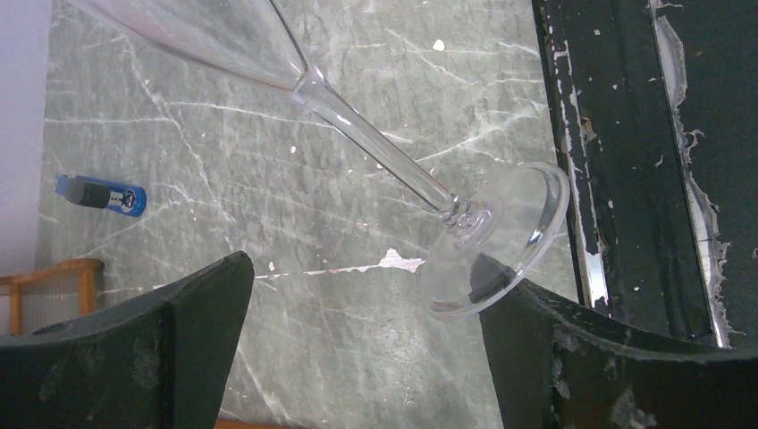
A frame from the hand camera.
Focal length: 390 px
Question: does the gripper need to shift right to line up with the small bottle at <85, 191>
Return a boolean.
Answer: False

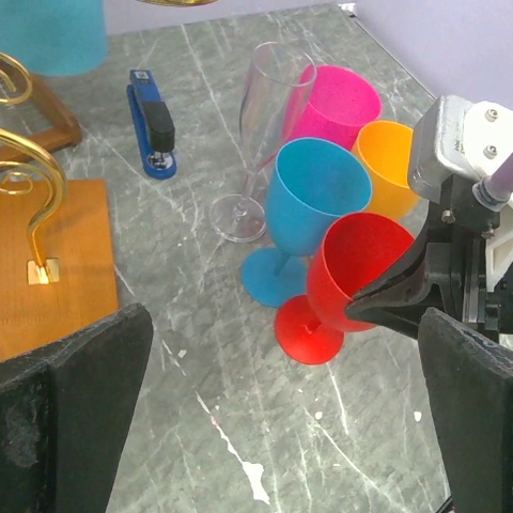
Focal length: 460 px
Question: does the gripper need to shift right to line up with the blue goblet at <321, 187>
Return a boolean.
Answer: True

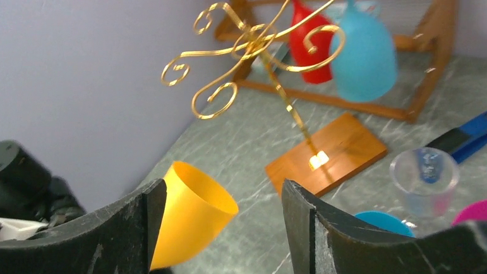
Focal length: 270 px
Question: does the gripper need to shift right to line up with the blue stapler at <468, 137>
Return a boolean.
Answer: True

